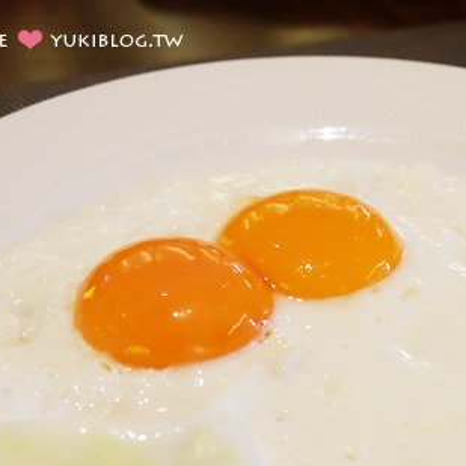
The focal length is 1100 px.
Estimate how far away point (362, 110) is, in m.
0.31
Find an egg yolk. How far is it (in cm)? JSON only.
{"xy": [171, 303], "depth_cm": 24.0}
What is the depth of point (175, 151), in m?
0.29
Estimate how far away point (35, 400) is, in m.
0.23
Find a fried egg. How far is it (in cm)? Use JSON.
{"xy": [323, 407], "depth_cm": 22.8}
